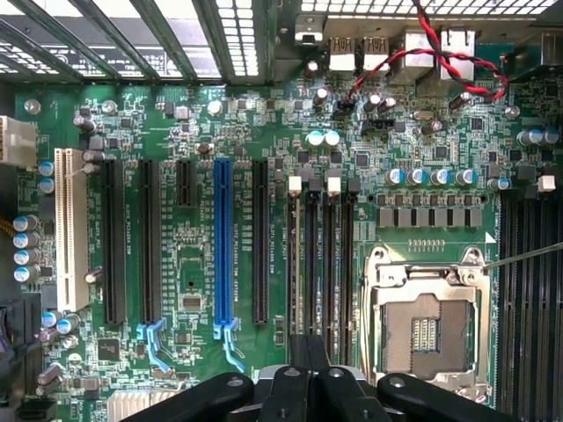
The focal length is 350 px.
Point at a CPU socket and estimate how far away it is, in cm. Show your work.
Pixel: (431, 308)
Edge pixels: (372, 324), (489, 323)
Size in the image = √((489 − 372)² + (324 − 323)²) = 117 px
True size ≈ 7.1 cm
Distance from the camera = focal length × true size ÷ size in the image = 350 × 7.1 ÷ 117 = 21.2 cm
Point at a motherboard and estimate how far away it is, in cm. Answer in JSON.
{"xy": [200, 224], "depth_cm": 19.6}
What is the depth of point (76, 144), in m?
0.19
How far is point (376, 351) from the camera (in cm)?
19.8
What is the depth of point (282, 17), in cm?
16.0
